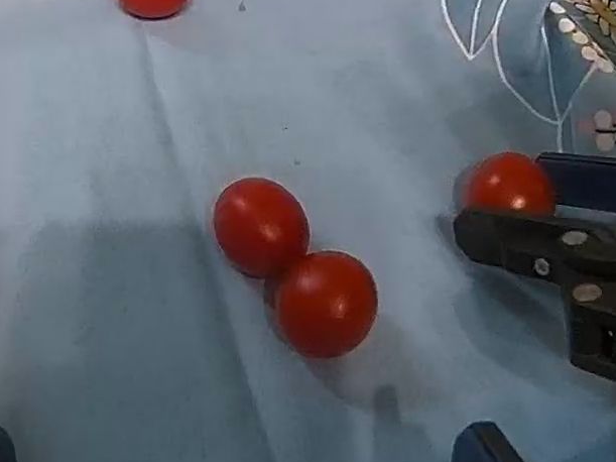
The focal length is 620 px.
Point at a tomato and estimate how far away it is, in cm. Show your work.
Position in the image: (328, 294)
Opposite edges: (326, 251), (326, 358)
Span in pixels = 358 - 251 = 107 px
Real span ≈ 2.8 cm
Depth = focal length × real span / span in pixels = 620 × 2.8 / 107 = 16.2 cm
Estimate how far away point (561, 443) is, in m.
0.162
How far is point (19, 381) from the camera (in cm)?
15.3
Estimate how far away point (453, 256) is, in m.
0.196
